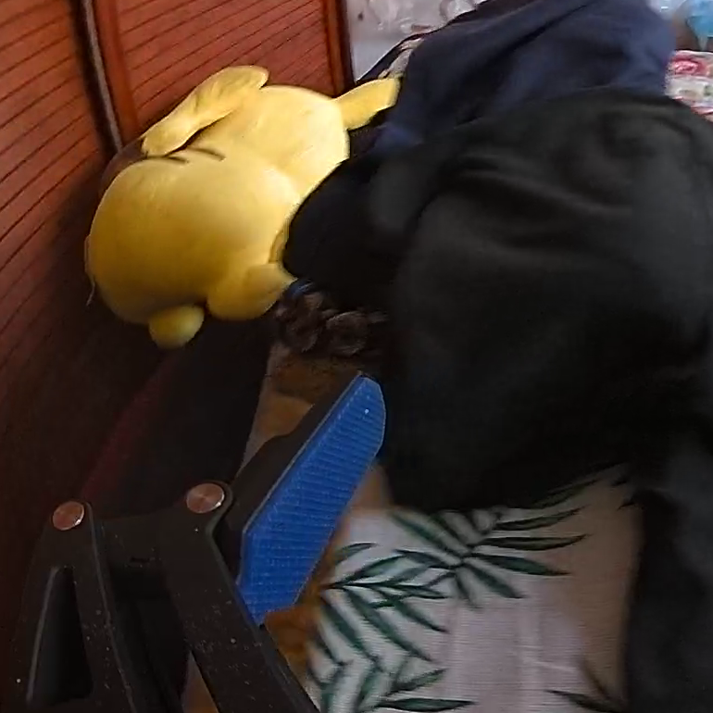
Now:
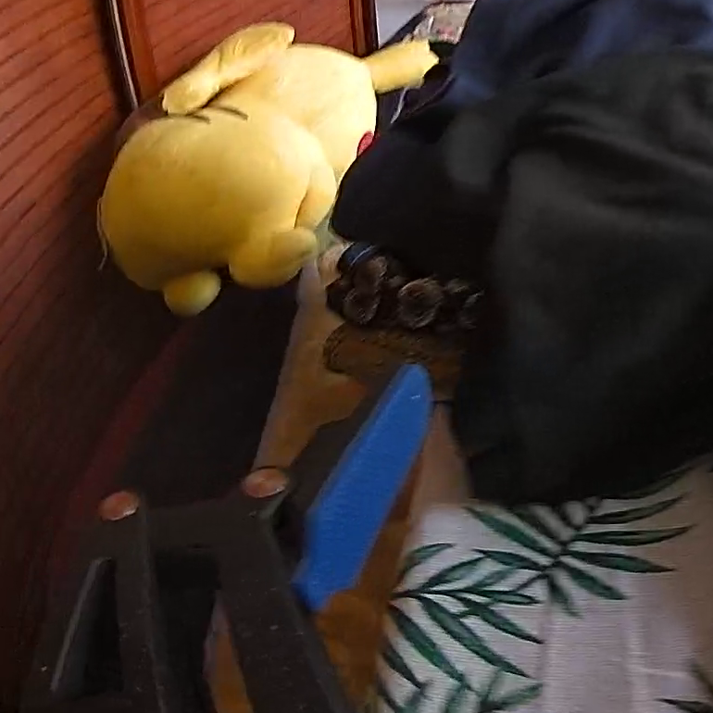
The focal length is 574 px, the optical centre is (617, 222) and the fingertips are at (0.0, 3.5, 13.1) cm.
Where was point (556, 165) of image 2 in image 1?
[466, 207]
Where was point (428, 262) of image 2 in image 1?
[362, 296]
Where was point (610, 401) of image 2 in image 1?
[504, 419]
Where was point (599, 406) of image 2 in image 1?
[493, 423]
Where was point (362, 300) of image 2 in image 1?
[303, 331]
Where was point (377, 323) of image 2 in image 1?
[317, 351]
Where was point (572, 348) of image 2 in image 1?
[466, 373]
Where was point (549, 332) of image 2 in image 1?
[443, 359]
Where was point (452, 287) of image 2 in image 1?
[373, 319]
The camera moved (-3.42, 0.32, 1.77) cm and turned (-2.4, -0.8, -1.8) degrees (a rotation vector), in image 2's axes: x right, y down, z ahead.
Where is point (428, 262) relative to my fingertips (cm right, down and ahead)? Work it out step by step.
In image 1: (362, 296)
Lens distortion: too large to triangulate
Depth by eye ≈ 18.0 cm
Right of the camera ≈ -6.2 cm
Down from the camera ≈ 1.3 cm
Offset = (right, down, depth) − fingertips = (-6.2, 1.3, 18.0) − (0.0, 3.5, 13.1) = (-6.2, -2.2, 4.9) cm
If I closed now, would that point be between the fingertips? no
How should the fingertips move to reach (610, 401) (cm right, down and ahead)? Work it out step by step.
In image 1: (504, 419)
Lens distortion: too large to triangulate
Depth by eye ≈ 16.1 cm
Right of the camera ≈ -0.2 cm
Down from the camera ≈ 5.2 cm
Offset = (right, down, depth) − fingertips = (-0.2, 5.2, 16.1) − (0.0, 3.5, 13.1) = (-0.2, 1.7, 3.0) cm
If I closed now, would that point be between the fingertips? no
